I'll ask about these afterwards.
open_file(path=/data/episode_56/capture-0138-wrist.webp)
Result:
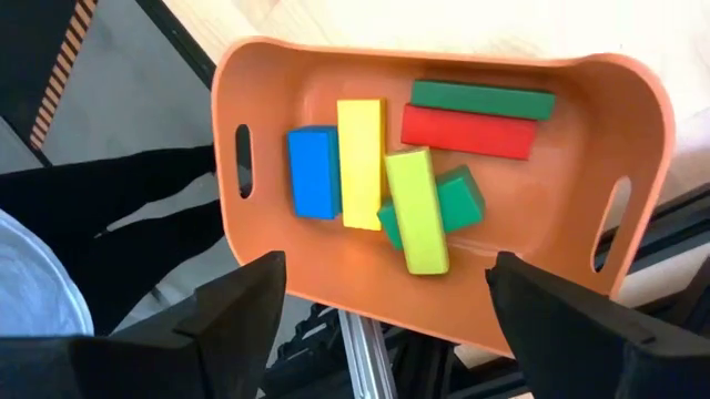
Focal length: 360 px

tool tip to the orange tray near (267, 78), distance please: I'd put it at 15.3 centimeters.
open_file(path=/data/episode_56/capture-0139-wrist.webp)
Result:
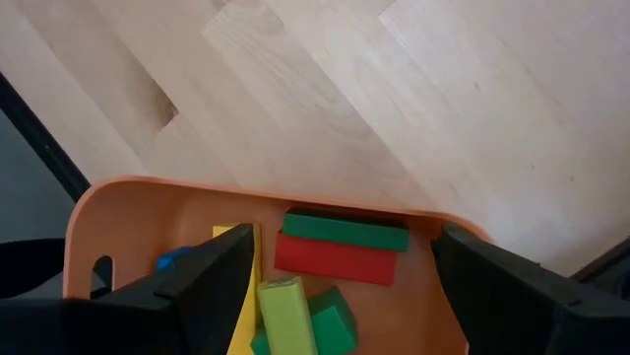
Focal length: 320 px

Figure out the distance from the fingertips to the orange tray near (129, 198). I'd put it at 13.0 centimeters.
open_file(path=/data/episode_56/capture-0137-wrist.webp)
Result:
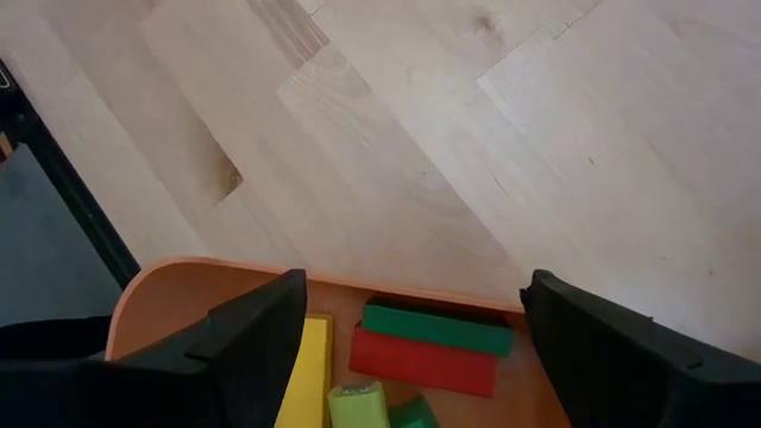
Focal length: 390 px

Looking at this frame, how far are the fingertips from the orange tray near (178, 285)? Roughly 12.6 centimeters.
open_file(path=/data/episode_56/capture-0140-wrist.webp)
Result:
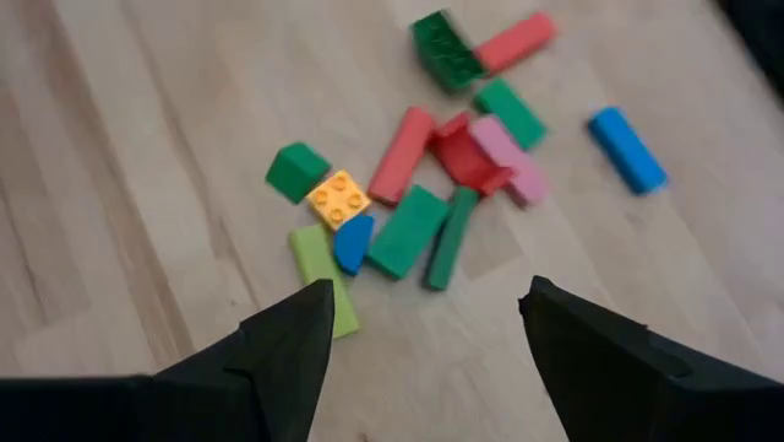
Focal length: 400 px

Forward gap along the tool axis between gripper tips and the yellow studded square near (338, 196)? Around 16.4 centimeters to go.
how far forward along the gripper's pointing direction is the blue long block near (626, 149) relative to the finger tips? Estimated 22.3 centimeters.
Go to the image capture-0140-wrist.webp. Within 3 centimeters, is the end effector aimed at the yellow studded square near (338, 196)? no
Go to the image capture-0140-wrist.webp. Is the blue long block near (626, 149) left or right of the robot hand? Right, that's it.
